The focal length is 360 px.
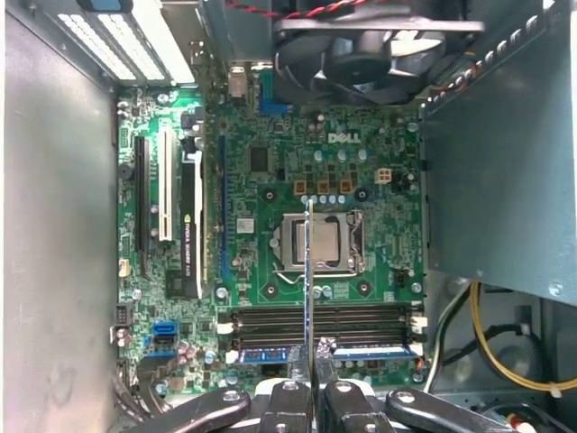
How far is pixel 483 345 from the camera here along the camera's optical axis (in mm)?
255

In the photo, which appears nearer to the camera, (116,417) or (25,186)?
(25,186)

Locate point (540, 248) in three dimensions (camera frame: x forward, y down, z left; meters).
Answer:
(0.175, 0.013, -0.125)

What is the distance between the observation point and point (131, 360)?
0.273m

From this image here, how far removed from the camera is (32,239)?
0.613ft

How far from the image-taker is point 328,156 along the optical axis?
291 millimetres

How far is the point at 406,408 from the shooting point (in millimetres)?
98

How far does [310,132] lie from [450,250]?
141 mm

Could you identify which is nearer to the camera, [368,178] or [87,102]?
[87,102]

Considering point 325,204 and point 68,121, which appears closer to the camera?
point 68,121

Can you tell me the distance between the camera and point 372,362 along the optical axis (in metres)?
0.281

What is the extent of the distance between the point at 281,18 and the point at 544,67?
0.128 m

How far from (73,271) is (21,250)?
4.8cm

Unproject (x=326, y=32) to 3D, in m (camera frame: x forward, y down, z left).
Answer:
(0.154, -0.082, -0.017)

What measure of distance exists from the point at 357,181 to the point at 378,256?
0.207 feet

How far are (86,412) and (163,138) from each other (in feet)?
0.648

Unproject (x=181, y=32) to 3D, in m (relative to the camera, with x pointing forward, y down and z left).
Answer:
(0.209, -0.111, 0.062)

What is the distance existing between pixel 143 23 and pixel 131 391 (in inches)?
9.71

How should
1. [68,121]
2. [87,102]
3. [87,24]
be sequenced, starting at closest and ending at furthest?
[87,24]
[68,121]
[87,102]

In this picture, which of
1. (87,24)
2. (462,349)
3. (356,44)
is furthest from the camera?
(462,349)

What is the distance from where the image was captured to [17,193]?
0.177m

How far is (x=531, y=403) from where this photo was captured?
29.7 cm

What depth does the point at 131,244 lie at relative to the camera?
280 mm
